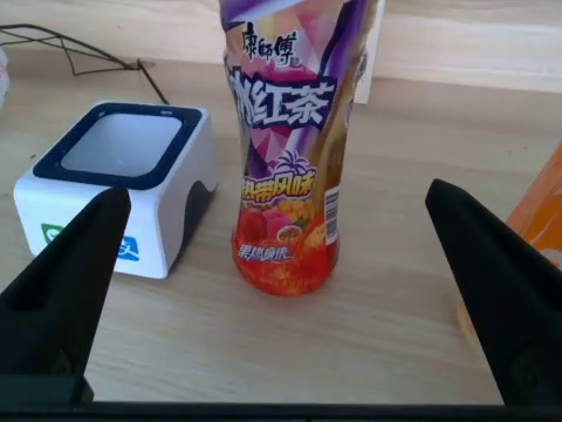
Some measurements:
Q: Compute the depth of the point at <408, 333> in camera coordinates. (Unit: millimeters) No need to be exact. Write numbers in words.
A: Two hundred twenty-three millimetres.
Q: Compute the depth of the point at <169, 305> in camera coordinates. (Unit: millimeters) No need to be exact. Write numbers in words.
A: Two hundred thirty-two millimetres.
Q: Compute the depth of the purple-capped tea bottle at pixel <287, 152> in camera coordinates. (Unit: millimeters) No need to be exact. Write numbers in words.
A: One hundred sixty-nine millimetres.
